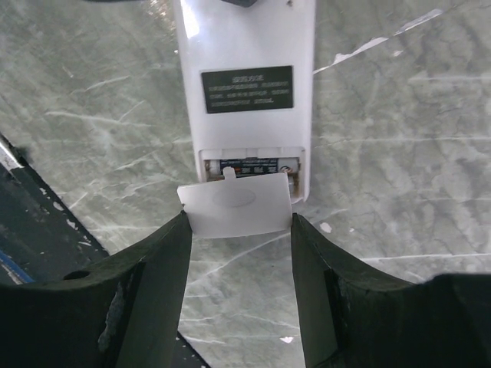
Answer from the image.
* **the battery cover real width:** 1.3 inches
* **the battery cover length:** 2.0 inches
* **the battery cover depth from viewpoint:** 5.6 inches
